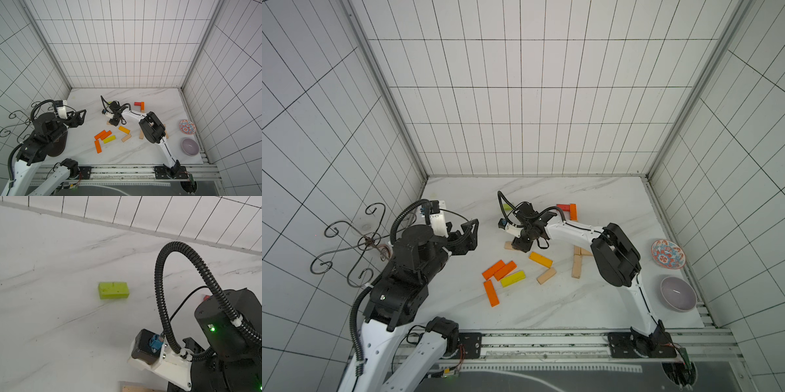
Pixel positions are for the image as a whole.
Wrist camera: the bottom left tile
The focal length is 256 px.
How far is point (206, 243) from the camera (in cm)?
77.7
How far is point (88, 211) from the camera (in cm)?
65.5
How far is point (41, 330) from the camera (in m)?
0.438
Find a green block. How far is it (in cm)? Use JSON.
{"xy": [113, 290], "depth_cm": 51.9}
